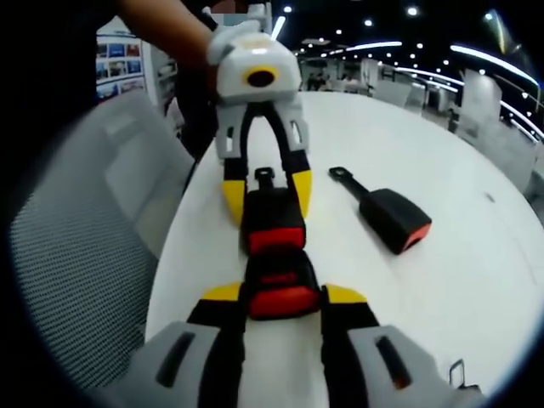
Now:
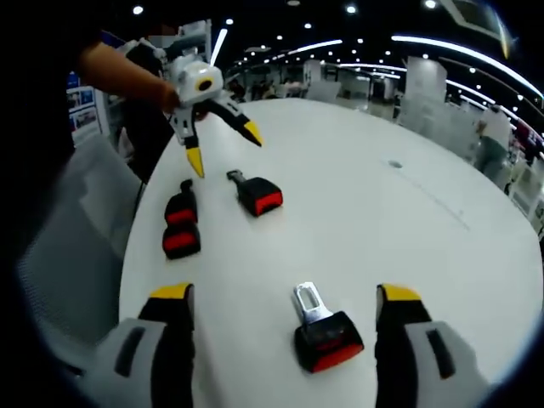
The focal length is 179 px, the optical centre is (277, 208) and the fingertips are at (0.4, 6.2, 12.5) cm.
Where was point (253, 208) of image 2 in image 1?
[400, 241]
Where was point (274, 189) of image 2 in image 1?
[425, 217]
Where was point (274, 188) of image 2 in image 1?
[425, 216]
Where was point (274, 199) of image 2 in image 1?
[423, 232]
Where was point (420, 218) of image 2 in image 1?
out of view
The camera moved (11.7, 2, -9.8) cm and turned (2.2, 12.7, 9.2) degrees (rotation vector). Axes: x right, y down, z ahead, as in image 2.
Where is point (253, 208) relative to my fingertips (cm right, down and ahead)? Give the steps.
Match in image 1: (400, 241)
Lens distortion: too large to triangulate
Estimated depth: about 25.2 cm
Right of the camera = (x - centre x) * depth / focal length = (253 - 277) * 25.2 / 179 = -3.4 cm
Down from the camera = (y - centre y) * depth / focal length = (208 - 208) * 25.2 / 179 = 0.0 cm
From the fingertips = (right, down, depth) - fingertips = (-3.4, 0.0, 25.2) - (0.4, 6.2, 12.5) = (-3.8, -6.2, 12.7) cm
Is that point where the fingertips would close? no
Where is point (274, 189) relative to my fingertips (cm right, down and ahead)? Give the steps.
Match in image 1: (425, 217)
Lens distortion: too large to triangulate
Estimated depth: about 25.8 cm
Right of the camera = (x - centre x) * depth / focal length = (274 - 277) * 25.8 / 179 = -0.4 cm
Down from the camera = (y - centre y) * depth / focal length = (189 - 208) * 25.8 / 179 = -2.7 cm
From the fingertips = (right, down, depth) - fingertips = (-0.4, -2.7, 25.8) - (0.4, 6.2, 12.5) = (-0.8, -8.9, 13.3) cm
Is that point where the fingertips would close? no
